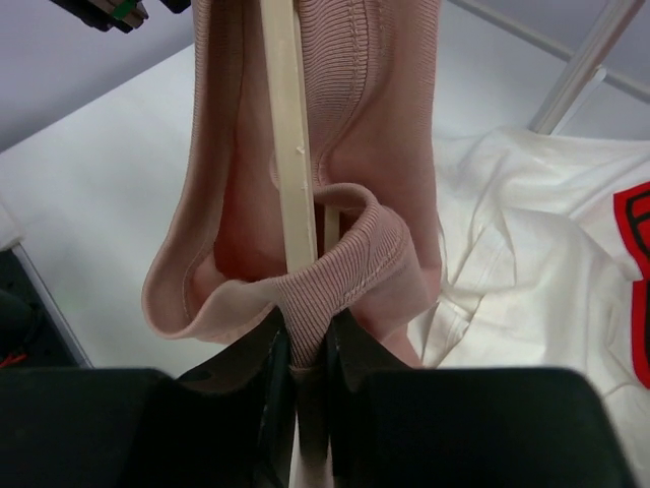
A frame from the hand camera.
A string stretched from the ribbed collar at pixel (335, 285) to the table at pixel (112, 203) would measure 46.5 cm.
In this image, the depth of the ribbed collar at pixel (335, 285) is roughly 11.2 cm.
The distance from the camera to the table at pixel (112, 203) is 48.8 cm.
The depth of the surface at (475, 330) is 36.0 cm.
The surface at (411, 118) sits 13.4 cm from the camera.
The estimated depth of the surface at (74, 47) from the camera is 53.2 cm.
Relative to the camera, the surface at (124, 382) sits at a depth of 3.3 cm.
A string stretched from the surface at (74, 47) to the surface at (411, 118) would measure 58.7 cm.
